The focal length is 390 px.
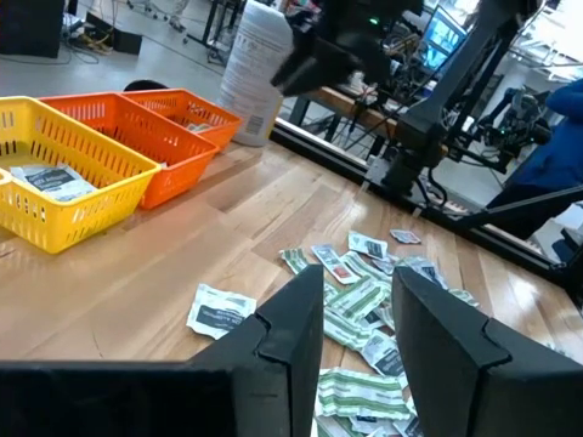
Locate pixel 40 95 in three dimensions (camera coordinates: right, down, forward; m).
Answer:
(-1.657, -0.819, 2.747)

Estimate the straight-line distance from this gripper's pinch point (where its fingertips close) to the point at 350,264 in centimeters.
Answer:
36.7

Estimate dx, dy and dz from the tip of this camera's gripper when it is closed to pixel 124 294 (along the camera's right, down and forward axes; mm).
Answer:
(-144, 37, 198)

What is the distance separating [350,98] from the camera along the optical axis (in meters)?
1.825

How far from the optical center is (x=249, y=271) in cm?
38.7

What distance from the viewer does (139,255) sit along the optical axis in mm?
349

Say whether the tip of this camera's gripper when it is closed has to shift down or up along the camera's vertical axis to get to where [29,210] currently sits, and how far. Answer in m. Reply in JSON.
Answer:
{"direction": "up", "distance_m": 0.026}

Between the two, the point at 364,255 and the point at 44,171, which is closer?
the point at 44,171

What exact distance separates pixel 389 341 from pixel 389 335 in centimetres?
1.2

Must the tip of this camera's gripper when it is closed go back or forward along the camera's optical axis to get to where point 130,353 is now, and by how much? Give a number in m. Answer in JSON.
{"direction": "forward", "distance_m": 0.156}

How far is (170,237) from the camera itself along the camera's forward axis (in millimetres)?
388

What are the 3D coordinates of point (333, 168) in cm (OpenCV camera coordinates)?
(8.3, -9.8, 76.3)

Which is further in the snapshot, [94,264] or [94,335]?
[94,264]

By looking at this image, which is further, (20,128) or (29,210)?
(20,128)

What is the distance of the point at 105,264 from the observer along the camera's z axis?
32.5 cm

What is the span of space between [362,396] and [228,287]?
146 millimetres

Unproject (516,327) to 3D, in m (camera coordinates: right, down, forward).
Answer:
(0.298, 0.144, 0.492)

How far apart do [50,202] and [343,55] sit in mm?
319

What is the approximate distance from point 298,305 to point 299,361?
0.050ft

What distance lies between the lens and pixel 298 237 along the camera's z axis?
481 millimetres

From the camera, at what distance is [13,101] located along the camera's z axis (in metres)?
0.378

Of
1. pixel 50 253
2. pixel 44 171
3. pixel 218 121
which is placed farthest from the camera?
pixel 218 121

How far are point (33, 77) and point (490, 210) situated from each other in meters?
3.299

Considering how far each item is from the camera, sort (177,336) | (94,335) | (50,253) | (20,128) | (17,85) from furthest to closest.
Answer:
(17,85), (20,128), (50,253), (177,336), (94,335)

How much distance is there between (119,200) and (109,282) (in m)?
0.073

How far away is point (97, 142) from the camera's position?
0.379 m

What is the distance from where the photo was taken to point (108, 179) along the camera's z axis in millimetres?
388
